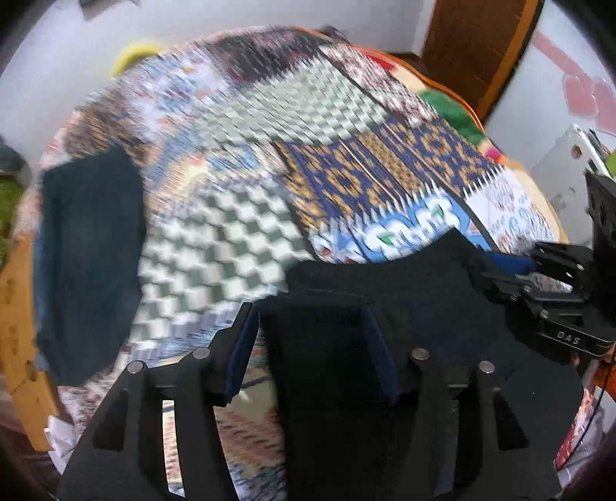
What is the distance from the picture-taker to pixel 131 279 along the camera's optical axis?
0.183 m

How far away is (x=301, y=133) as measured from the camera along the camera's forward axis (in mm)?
277

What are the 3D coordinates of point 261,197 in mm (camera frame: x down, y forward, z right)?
(-45, 202, -41)

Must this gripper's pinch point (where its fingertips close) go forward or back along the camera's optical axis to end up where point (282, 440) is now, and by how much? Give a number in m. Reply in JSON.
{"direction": "back", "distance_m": 0.024}

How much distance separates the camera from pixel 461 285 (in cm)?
15.3

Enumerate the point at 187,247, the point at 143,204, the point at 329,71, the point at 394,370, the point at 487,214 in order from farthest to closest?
the point at 329,71 → the point at 143,204 → the point at 487,214 → the point at 187,247 → the point at 394,370

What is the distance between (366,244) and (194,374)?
0.175 meters

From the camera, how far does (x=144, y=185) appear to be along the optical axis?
0.914 feet

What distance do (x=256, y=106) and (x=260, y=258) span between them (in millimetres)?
245

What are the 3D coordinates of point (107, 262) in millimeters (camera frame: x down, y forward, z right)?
(16, 202, -236)

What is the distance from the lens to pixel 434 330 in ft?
0.452

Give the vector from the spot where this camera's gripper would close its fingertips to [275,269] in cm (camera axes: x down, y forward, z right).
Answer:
(-1.9, 4.3, -2.5)

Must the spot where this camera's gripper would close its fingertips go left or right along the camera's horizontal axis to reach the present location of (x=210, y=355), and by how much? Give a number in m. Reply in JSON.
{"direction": "left", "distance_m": 0.036}

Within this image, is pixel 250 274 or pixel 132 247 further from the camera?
pixel 132 247

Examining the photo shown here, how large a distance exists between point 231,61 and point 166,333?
46.4 centimetres

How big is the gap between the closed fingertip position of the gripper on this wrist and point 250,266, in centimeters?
6.7

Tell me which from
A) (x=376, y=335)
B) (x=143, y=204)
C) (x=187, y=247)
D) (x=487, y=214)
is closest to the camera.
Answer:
(x=376, y=335)

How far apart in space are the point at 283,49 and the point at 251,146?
297 mm

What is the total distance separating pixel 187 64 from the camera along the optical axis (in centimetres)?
33.0

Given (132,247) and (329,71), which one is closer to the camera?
(132,247)

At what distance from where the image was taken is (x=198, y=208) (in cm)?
17.9

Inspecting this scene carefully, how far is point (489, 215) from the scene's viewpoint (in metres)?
0.204

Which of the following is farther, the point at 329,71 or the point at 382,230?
the point at 329,71

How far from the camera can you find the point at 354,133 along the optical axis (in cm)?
28.8

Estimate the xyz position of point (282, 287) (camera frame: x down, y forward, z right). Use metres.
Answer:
(0.027, 0.165, -0.019)

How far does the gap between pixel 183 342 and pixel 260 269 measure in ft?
0.260

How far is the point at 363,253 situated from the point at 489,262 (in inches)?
4.49
